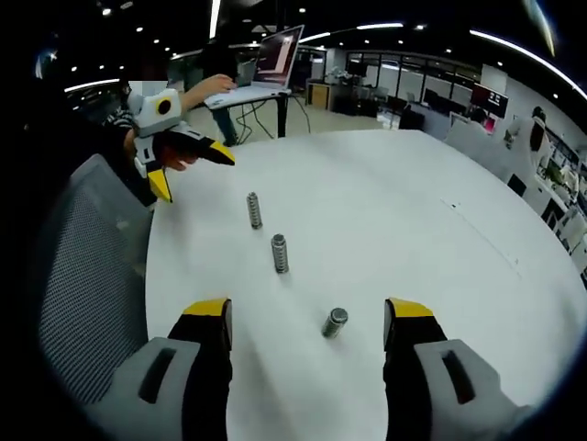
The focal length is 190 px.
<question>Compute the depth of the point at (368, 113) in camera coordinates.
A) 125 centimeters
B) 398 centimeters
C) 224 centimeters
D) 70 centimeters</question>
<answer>B) 398 centimeters</answer>
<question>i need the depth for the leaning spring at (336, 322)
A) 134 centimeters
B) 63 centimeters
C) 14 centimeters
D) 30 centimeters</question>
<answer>C) 14 centimeters</answer>
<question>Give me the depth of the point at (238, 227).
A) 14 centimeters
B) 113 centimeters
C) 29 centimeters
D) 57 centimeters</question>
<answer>C) 29 centimeters</answer>
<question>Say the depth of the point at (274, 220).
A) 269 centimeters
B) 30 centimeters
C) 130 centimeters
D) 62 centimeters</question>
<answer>B) 30 centimeters</answer>
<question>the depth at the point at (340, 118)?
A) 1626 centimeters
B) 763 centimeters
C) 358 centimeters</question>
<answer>C) 358 centimeters</answer>
